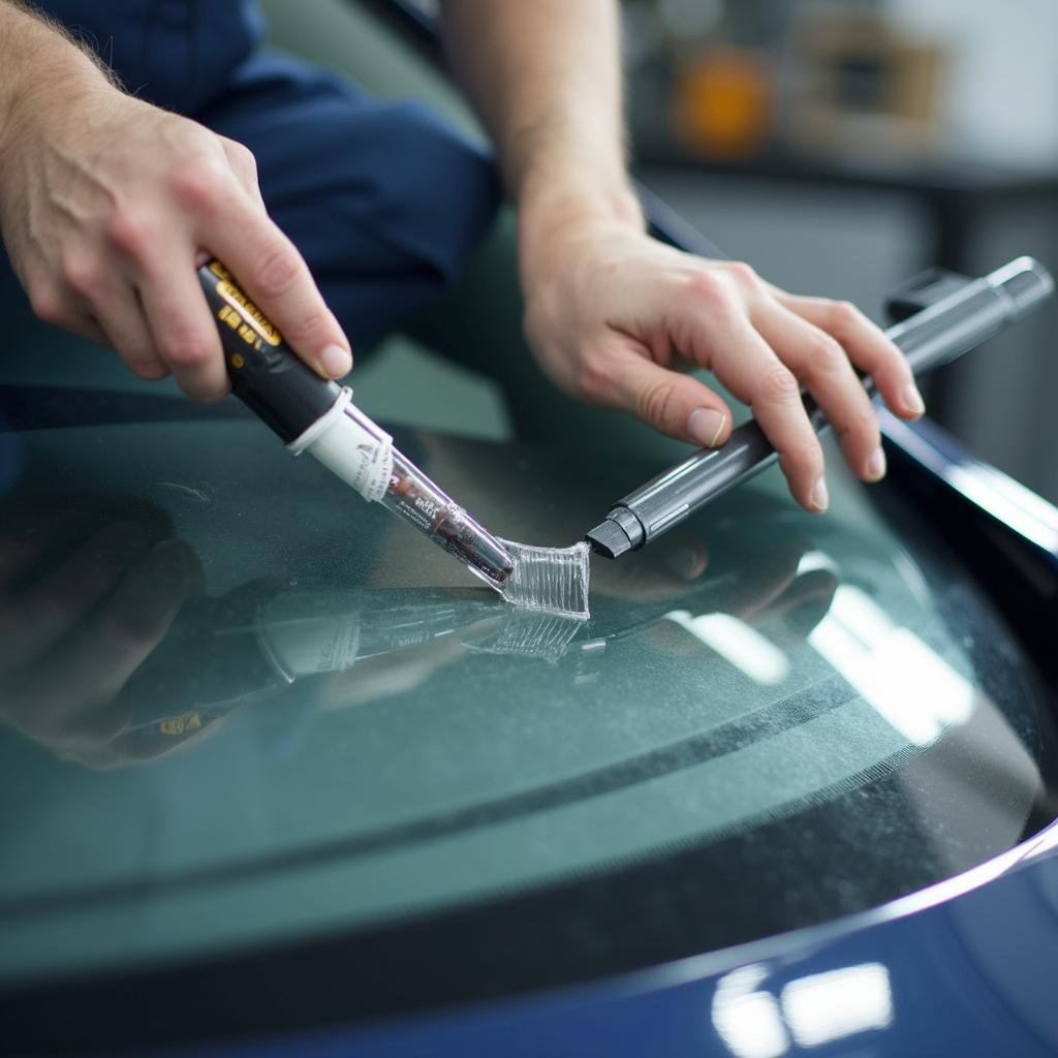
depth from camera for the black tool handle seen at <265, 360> Approximately 732 millimeters
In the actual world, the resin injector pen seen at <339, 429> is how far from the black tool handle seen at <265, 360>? Approximately 40 millimeters
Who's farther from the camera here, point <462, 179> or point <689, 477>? Point <462, 179>
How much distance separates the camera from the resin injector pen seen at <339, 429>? Approximately 737 millimeters
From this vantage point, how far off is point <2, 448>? Approximately 789 millimeters
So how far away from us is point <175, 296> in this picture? Approximately 719 millimeters
